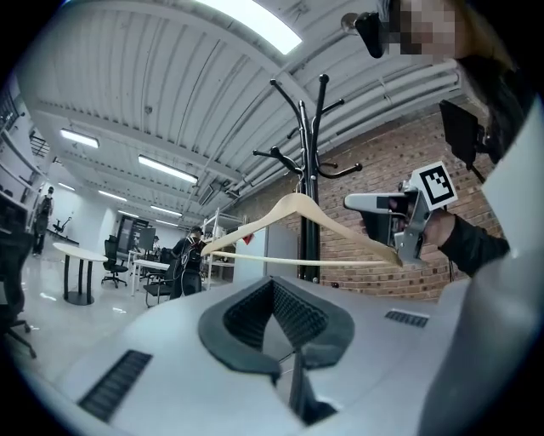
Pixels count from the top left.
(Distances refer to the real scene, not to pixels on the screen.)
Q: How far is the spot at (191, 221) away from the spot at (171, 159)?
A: 9.4 ft
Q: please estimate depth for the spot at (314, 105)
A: 3.7 ft
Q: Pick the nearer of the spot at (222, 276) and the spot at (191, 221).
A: the spot at (222, 276)
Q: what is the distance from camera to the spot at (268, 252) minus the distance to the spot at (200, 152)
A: -3.1 ft
